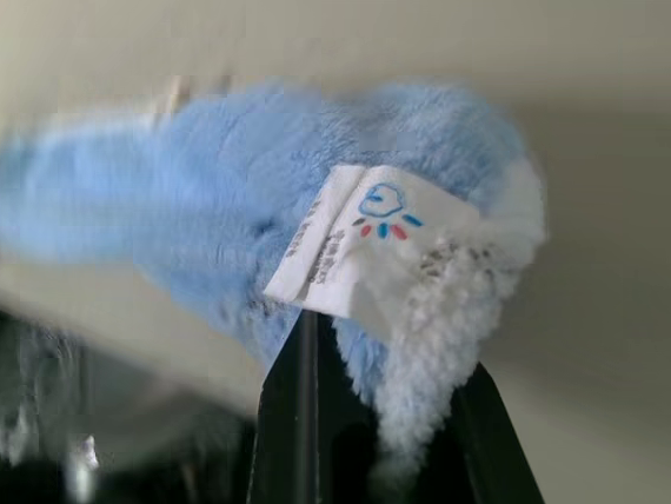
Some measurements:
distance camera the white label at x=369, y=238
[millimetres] About 72 millimetres.
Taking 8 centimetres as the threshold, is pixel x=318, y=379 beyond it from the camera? no
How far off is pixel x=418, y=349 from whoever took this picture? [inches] Estimated at 2.4 inches.
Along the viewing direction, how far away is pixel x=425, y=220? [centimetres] Estimated at 7.2 centimetres.
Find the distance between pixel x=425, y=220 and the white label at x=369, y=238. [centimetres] About 0.9 centimetres, straight-line.
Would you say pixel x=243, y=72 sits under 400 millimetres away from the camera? yes
